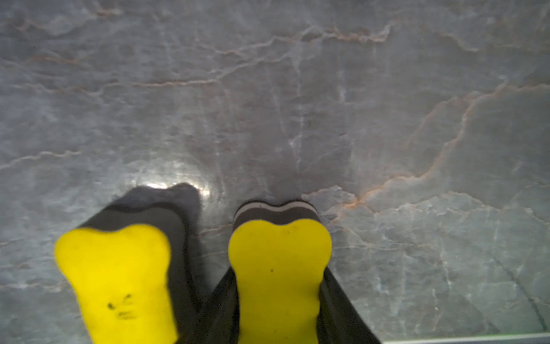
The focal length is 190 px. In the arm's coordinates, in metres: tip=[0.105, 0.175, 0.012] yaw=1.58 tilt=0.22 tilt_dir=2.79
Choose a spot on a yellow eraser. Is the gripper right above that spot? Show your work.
Yellow eraser: pixel (280, 247)
Going straight down, the gripper lands at: (277, 277)
Gap right in the image: about -0.001 m
Gap up in the image: about 0.027 m
Image right, in the arm's axes = (cos(yaw), sin(yaw)) = (cos(1.58), sin(1.58)) = (-0.009, 1.000)
Image up, in the arm's axes = (-sin(yaw), cos(yaw)) = (-1.000, -0.009)
Move = gap right * image right + gap up * image up = -0.001 * (-0.009, 1.000) + 0.027 * (-1.000, -0.009) = (-0.027, -0.001) m
New position = tip + move = (0.105, 0.175) + (-0.027, -0.001) = (0.078, 0.174) m
Length of the move = sqrt((-0.027)^2 + (-0.001)^2) = 0.027 m
Lined up (within 0.02 m)? 0.027 >= 0.02, so no
